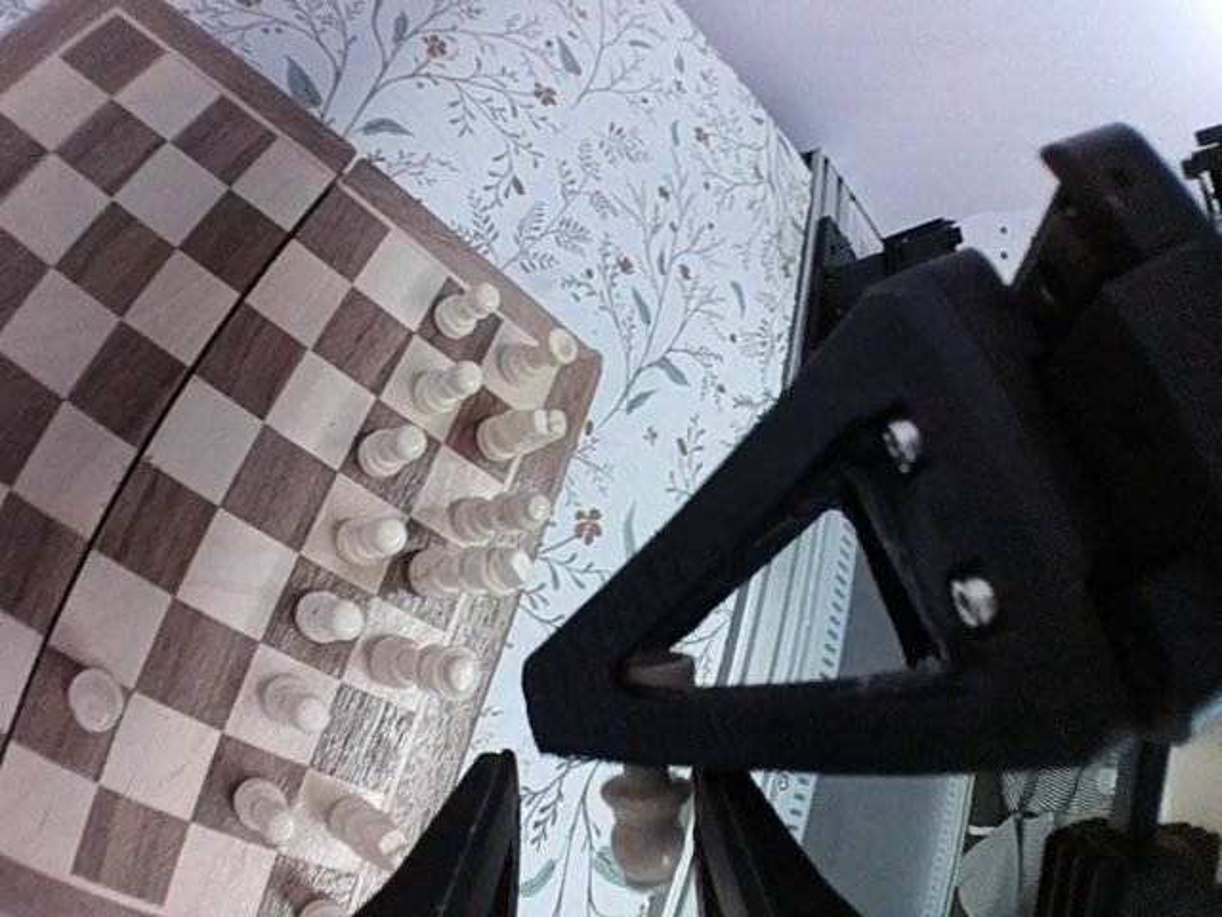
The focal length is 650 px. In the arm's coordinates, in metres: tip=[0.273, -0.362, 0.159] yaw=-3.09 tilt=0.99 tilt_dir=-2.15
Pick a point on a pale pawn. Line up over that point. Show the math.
Pale pawn: pixel (367, 543)
Where the gripper would land: (609, 779)
Offset right in the image ≈ 0.001 m
Offset up in the image ≈ 0.050 m
Image right, in the arm's axes = (cos(yaw), sin(yaw)) = (cos(-3.09), sin(-3.09)) = (-0.999, -0.052)
Image up, in the arm's axes = (-sin(yaw), cos(yaw)) = (0.052, -0.999)
Move = offset right × image right + offset up × image up = 0.001 × (-0.999, -0.052) + 0.050 × (0.052, -0.999) = (0.002, -0.050) m
Goal = tip + move = (0.273, -0.362) + (0.002, -0.050) = (0.275, -0.412) m
Length of the move = √(0.002² + (-0.050)²) = 0.050 m
Lined up before the move (within 0.02 m)? 0.050 ≥ 0.02, so no
